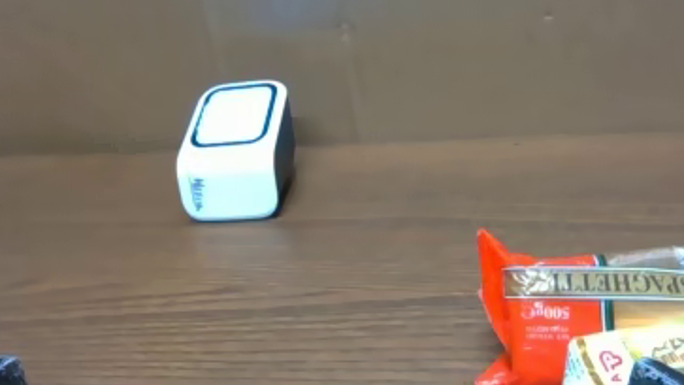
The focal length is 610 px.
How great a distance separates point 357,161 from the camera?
62.0 cm

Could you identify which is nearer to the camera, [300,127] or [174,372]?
[174,372]

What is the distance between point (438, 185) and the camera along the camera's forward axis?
55.0cm

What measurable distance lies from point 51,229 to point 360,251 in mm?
314

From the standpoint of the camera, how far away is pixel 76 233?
566mm

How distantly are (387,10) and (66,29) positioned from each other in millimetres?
378

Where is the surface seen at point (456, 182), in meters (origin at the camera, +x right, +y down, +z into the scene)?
(0.102, -0.010, 0.552)

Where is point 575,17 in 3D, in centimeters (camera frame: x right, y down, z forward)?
(21.0, -15.7, 54.9)

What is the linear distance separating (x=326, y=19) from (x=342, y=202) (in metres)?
0.193

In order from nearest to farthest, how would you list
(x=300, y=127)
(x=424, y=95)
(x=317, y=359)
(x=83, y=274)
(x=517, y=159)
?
(x=317, y=359) → (x=83, y=274) → (x=517, y=159) → (x=424, y=95) → (x=300, y=127)

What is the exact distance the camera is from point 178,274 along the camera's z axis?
48.1 cm

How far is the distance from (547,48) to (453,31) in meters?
0.088

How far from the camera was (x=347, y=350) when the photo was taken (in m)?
0.379

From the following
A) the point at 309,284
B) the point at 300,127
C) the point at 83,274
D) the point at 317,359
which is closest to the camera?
the point at 317,359

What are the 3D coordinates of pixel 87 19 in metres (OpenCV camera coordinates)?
(-0.290, -0.197, 0.678)

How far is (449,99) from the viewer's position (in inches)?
24.22

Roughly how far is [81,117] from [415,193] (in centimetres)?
44.7

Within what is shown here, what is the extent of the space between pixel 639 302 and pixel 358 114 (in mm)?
389

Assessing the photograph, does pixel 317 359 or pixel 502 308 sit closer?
pixel 502 308

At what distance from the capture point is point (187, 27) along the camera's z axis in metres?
0.651

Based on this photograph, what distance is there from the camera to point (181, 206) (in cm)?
58.8

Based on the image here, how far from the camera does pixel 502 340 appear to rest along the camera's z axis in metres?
0.333

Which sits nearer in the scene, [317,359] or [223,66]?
[317,359]
